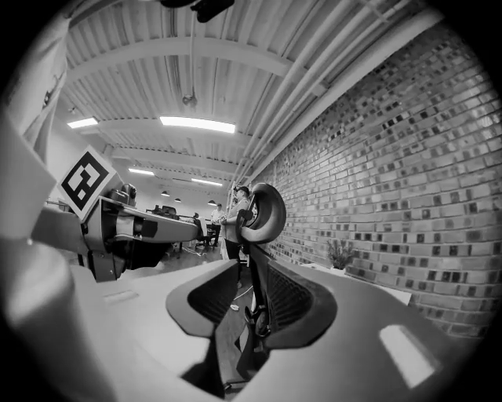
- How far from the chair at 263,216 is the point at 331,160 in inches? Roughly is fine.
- 39 inches
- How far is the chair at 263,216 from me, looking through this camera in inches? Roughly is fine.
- 14 inches
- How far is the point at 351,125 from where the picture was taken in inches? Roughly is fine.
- 28 inches
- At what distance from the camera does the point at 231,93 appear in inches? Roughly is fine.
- 57 inches
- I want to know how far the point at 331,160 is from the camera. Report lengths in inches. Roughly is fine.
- 37 inches
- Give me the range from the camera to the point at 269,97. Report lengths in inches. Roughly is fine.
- 57 inches
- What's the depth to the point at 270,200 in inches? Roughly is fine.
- 13 inches
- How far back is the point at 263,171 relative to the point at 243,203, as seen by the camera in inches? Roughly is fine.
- 36 inches
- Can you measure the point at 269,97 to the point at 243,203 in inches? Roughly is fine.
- 68 inches
